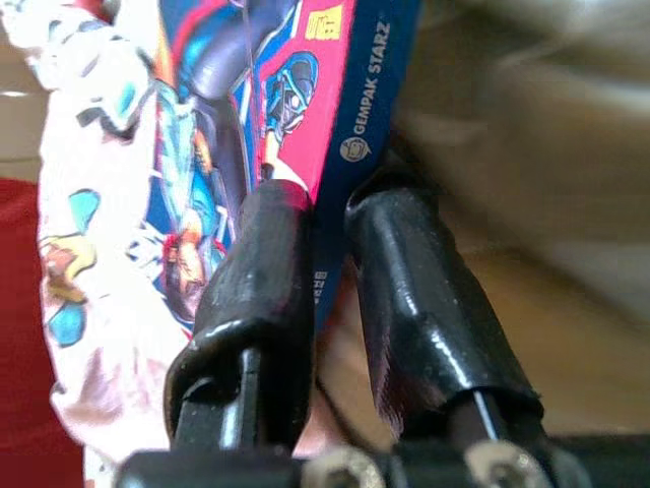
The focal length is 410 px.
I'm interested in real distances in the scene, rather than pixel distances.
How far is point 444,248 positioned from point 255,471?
0.04 m

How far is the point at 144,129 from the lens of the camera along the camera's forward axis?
24.3cm

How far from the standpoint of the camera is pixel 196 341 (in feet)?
0.20

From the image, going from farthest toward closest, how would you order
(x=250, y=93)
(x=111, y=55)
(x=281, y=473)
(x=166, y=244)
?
(x=111, y=55) > (x=166, y=244) > (x=250, y=93) > (x=281, y=473)

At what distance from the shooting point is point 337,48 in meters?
0.07

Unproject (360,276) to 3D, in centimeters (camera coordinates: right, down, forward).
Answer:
(0.7, 0.6, 7.2)

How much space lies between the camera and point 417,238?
0.223 feet

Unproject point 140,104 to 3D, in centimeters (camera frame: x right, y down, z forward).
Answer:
(-11.1, -8.4, 24.6)

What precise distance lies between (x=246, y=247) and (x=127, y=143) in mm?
237

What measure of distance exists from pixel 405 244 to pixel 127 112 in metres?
0.25

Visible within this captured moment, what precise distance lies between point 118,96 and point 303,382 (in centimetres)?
27.2

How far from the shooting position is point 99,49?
0.907 ft

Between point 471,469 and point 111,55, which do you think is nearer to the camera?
point 471,469

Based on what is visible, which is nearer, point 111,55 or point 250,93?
point 250,93

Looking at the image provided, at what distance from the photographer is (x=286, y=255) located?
0.204 feet

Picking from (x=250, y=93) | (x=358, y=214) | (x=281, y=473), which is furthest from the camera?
(x=250, y=93)

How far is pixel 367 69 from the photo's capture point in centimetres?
7.0

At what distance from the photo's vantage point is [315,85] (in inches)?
3.21

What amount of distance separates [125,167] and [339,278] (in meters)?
0.22

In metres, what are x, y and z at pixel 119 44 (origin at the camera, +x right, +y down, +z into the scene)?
(-0.132, -0.128, 0.260)

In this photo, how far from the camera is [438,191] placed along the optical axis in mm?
75

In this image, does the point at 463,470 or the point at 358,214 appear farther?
the point at 358,214

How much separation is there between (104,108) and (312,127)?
0.845ft
